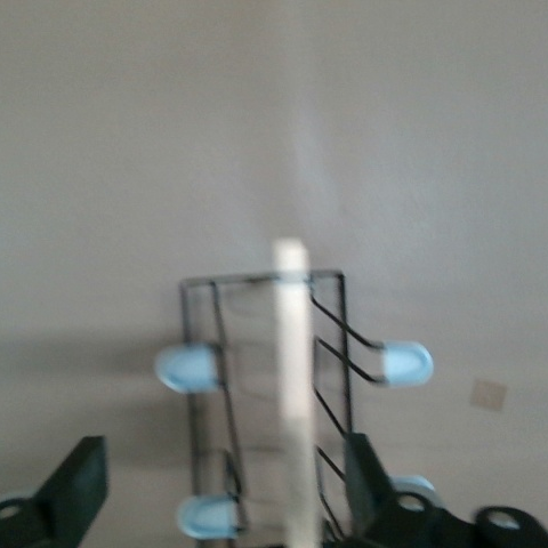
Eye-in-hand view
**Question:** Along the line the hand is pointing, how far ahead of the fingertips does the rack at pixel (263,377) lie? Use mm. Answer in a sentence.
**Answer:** Ignoring sideways offset, the rack at pixel (263,377) is ahead of the fingertips along the tool axis by 198 millimetres.

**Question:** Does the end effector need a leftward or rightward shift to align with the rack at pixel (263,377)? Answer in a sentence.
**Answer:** The side of the gripper that the rack at pixel (263,377) is on is the right.

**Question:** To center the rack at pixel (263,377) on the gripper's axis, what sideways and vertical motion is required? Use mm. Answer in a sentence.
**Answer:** To center the rack at pixel (263,377) on the tool axis, the gripper moves 17 millimetres right and 36 millimetres down.

